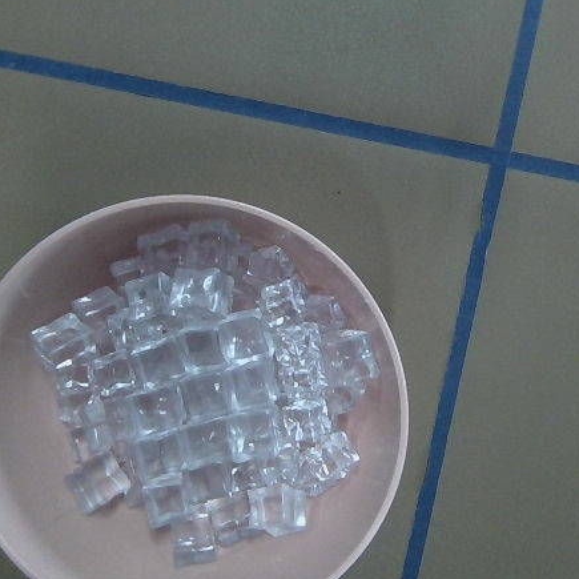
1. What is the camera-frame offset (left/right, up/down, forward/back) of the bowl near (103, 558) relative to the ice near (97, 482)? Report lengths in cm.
right by 1 cm / down by 4 cm / back by 1 cm
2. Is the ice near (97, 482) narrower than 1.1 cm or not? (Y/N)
N
